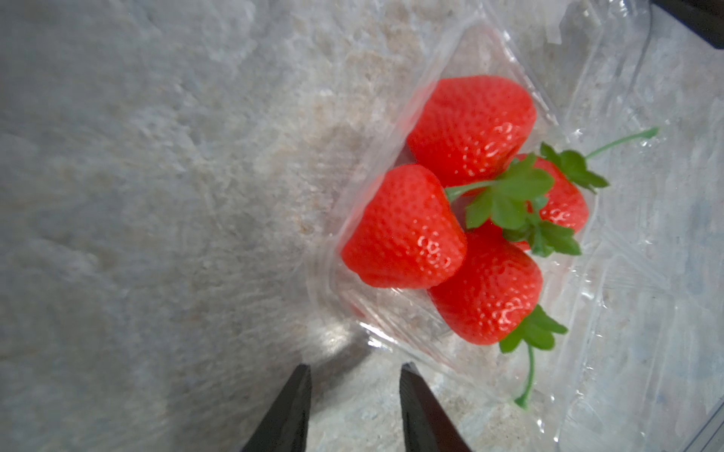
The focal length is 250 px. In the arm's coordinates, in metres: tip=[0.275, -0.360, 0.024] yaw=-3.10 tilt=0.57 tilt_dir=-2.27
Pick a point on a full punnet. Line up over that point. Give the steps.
Full punnet: at (395, 325)
Where the gripper would land: (347, 360)
Error right in the image ≈ 0.022 m
Error up in the image ≈ 0.011 m
Image right, in the arm's axes = (cos(yaw), sin(yaw)) = (cos(-3.10), sin(-3.10)) = (-0.999, -0.042)
Image up, in the arm's axes = (-sin(yaw), cos(yaw)) = (0.042, -0.999)
Move = error right × image right + error up × image up = 0.022 × (-0.999, -0.042) + 0.011 × (0.042, -0.999) = (-0.022, -0.012) m
Target = tip + move = (0.275, -0.360) + (-0.022, -0.012) = (0.253, -0.372) m
Distance to move = √((-0.022)² + (-0.012)²) = 0.025 m
Lined up before moving (within 0.02 m)? 0.025 ≥ 0.02, so no
